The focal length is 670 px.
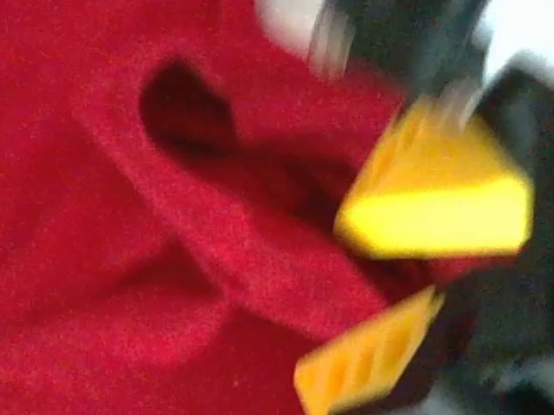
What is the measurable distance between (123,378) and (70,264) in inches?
1.89

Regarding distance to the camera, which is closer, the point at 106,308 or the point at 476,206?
the point at 476,206

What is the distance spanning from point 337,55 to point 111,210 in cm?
17.2

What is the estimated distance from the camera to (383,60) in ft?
0.33

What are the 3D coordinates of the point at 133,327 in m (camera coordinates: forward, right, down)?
(0.233, -0.051, 0.043)

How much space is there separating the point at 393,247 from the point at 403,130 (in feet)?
0.12

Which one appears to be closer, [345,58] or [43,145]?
[345,58]

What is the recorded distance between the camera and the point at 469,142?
17.2 centimetres

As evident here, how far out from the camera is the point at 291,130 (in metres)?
0.24

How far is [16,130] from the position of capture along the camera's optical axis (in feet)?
0.86

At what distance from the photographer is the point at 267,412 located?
232 millimetres

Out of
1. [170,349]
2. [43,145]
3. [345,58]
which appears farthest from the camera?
[43,145]

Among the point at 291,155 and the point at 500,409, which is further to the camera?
the point at 291,155

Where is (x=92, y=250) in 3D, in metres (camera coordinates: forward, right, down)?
(0.247, -0.069, 0.016)

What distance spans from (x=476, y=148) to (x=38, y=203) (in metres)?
0.16

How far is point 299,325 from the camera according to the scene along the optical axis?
0.23 metres

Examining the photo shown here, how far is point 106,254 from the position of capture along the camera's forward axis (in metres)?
0.25

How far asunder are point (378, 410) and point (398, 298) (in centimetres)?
10.4

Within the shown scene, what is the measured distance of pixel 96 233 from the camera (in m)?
0.25

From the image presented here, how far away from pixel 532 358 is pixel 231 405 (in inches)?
5.76

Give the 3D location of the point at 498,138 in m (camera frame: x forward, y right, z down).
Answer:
(0.166, 0.053, -0.016)

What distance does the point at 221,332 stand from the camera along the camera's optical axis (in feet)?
0.78

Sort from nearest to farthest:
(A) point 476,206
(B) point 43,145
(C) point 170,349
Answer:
(A) point 476,206
(C) point 170,349
(B) point 43,145
